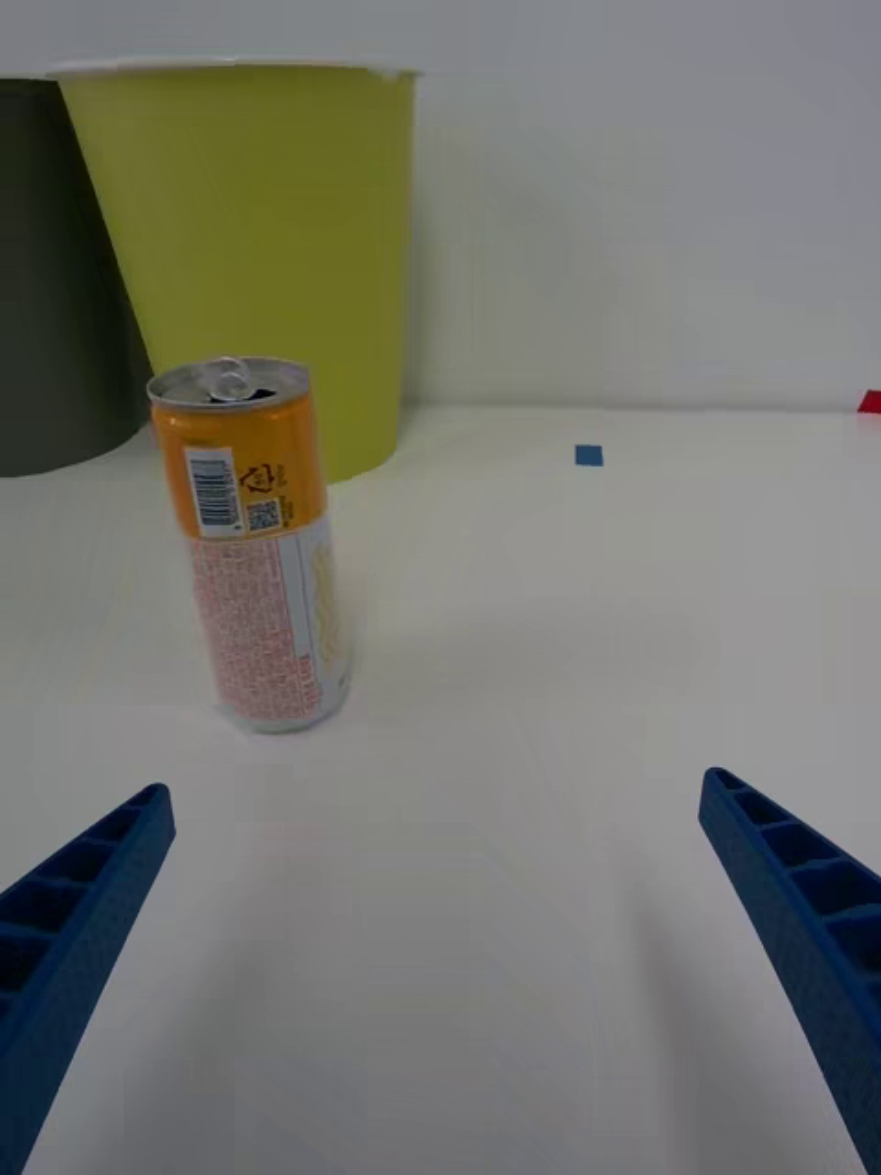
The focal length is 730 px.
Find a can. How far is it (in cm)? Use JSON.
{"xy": [257, 544], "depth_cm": 23.3}
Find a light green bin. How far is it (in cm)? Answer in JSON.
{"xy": [246, 239], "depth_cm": 37.8}
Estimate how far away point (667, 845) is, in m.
0.237
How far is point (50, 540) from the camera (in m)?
0.423
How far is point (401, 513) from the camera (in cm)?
44.4
